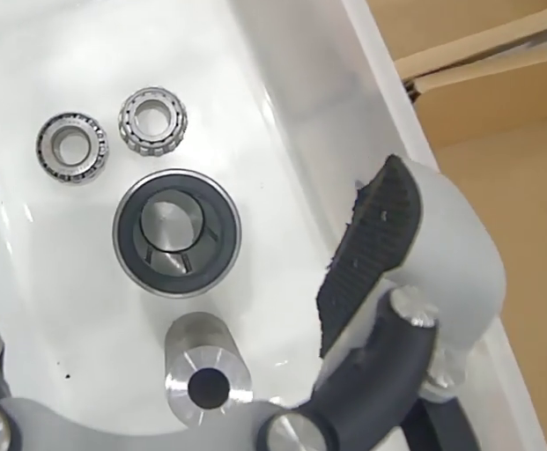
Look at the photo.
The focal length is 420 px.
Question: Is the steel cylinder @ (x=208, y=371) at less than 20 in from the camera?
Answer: yes

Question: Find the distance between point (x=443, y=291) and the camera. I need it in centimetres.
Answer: ~9.2 cm

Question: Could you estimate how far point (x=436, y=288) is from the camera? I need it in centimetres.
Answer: ~9.1 cm

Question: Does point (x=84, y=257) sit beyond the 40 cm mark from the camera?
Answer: no

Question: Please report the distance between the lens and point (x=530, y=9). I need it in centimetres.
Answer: ~26.1 cm

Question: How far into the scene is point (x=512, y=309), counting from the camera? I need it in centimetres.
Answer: ~27.5 cm

